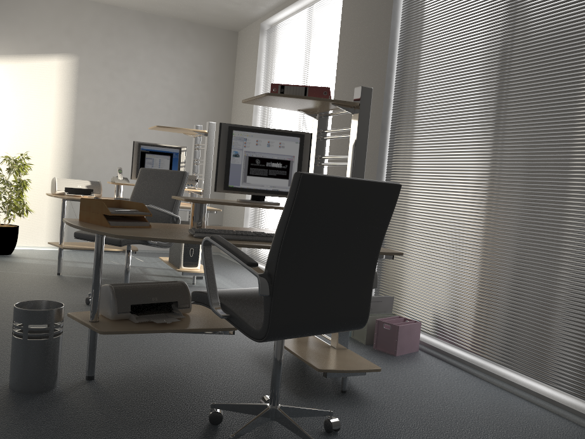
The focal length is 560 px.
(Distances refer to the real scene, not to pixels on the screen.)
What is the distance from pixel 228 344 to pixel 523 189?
195cm

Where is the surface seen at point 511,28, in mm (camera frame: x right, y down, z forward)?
(1281, -1114, 3282)

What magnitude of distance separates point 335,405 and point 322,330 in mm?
739

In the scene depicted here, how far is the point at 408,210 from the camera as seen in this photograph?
4.07 metres

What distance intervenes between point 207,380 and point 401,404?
96 centimetres

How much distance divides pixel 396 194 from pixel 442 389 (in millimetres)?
1402

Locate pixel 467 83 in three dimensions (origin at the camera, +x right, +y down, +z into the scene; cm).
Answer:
(112, -87, 359)

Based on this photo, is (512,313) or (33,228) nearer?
(512,313)

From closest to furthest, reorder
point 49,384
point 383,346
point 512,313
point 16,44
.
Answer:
point 49,384, point 512,313, point 383,346, point 16,44

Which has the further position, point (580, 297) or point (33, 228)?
point (33, 228)

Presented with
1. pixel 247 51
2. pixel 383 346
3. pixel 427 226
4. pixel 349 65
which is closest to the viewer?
pixel 383 346

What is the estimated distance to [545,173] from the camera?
118 inches

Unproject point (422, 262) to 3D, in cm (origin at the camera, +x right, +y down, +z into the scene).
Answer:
(90, 30, 389)

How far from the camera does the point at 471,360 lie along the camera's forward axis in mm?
3387

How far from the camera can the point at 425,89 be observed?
13.1 ft

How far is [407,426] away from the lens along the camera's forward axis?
246cm

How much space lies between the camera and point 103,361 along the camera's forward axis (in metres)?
2.94

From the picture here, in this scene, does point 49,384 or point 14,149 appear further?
point 14,149

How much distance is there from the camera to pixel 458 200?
11.9 feet

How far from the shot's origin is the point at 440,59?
3.85 meters

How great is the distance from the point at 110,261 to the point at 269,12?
11.1 feet

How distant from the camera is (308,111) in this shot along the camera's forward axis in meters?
3.39

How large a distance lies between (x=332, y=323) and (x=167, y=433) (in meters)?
0.79
